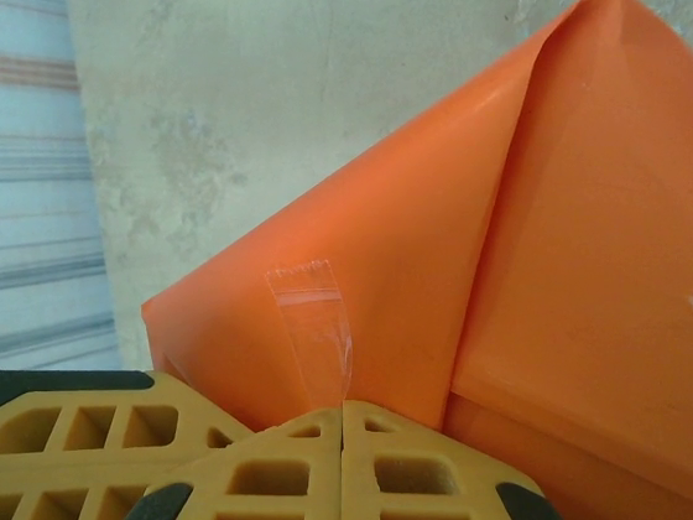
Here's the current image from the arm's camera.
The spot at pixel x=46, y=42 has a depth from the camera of 54.5 cm.
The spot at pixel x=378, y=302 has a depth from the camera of 8.5 cm.
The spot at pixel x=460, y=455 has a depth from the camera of 7.2 cm.
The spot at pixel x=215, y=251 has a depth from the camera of 39.3 cm.
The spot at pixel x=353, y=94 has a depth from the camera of 27.5 cm.
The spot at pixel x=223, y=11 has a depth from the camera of 34.2 cm.
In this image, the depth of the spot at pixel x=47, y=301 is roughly 55.2 cm.
